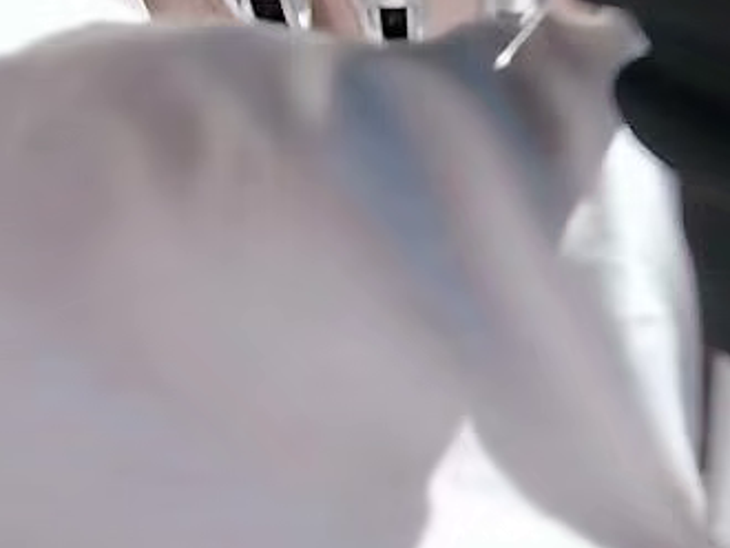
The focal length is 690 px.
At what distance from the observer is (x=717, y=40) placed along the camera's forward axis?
54 mm

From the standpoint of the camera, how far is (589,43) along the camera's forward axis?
11.2 centimetres

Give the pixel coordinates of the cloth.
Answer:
[151,427]

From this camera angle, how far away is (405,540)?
4.34 inches

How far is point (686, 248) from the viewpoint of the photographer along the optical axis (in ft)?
0.228

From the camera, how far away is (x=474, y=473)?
11.0cm

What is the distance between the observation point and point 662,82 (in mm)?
63
